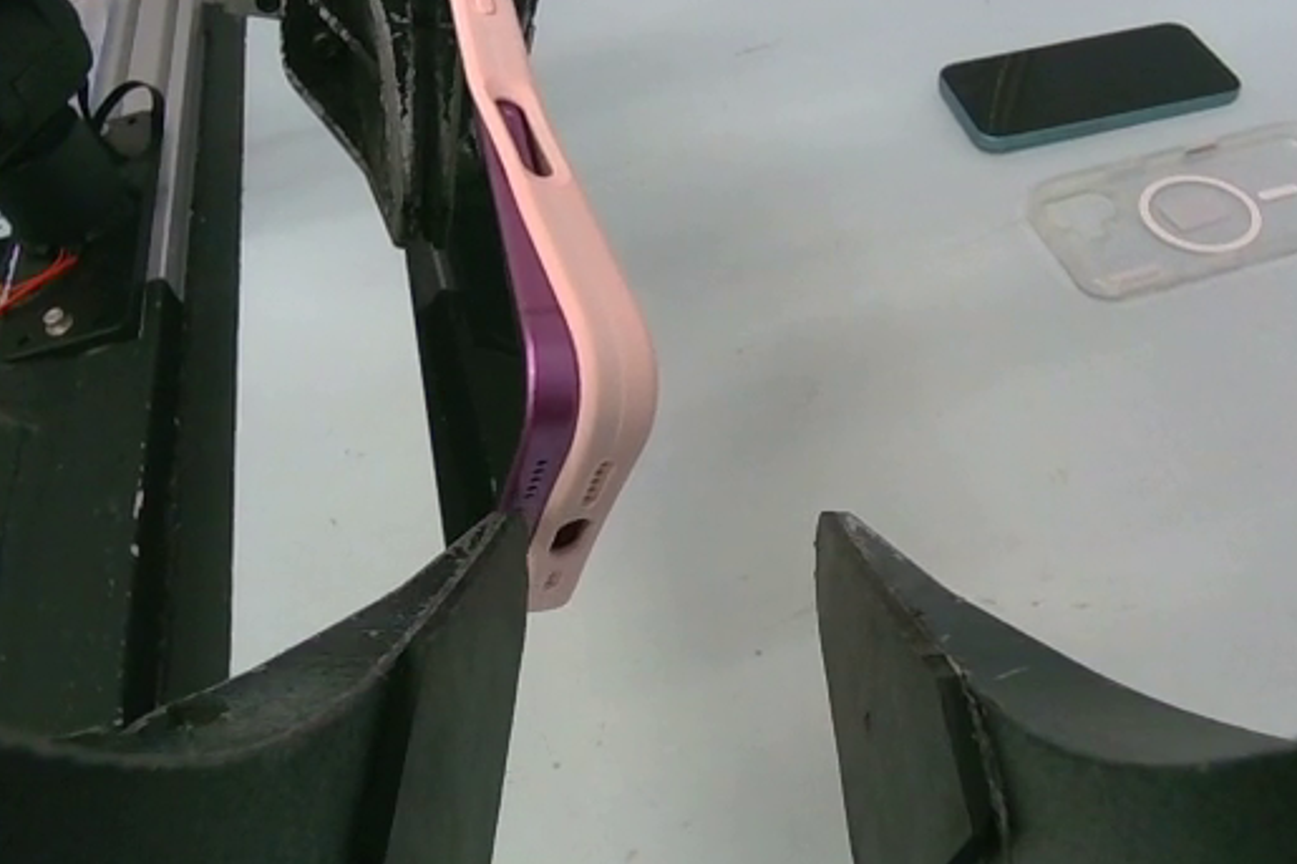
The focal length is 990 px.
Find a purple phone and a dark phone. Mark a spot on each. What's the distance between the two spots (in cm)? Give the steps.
Purple phone: at (537, 374), depth ~ 13.7 cm
Dark phone: at (1089, 81), depth ~ 52.8 cm
Offset across the image ~ 29.8 cm
Depth offset = 52.8 - 13.7 = 39.1 cm
Total distance = sqrt(offset across the image**2 + depth offset**2) = sqrt(29.8**2 + 39.1**2) = 49.2 cm
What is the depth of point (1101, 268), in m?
0.453
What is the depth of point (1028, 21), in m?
0.579
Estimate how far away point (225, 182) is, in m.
0.583
